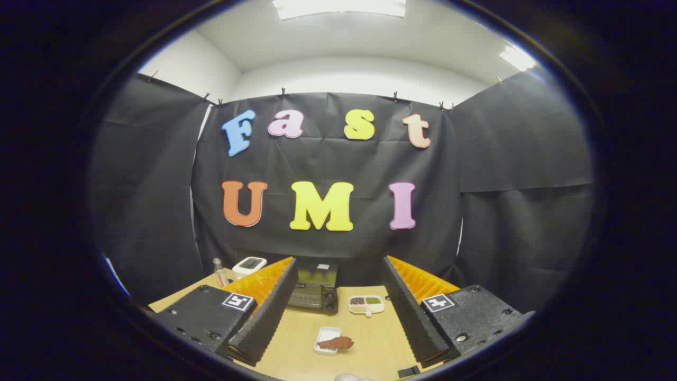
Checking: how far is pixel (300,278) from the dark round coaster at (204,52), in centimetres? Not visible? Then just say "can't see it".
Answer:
can't see it
I'd like to know how much farther pixel (401,145) is than the white divided dish at (366,304) from where the camera is. Use centimetres. Not visible? Then just say "can't see it".
Answer:
Roughly 36.1cm
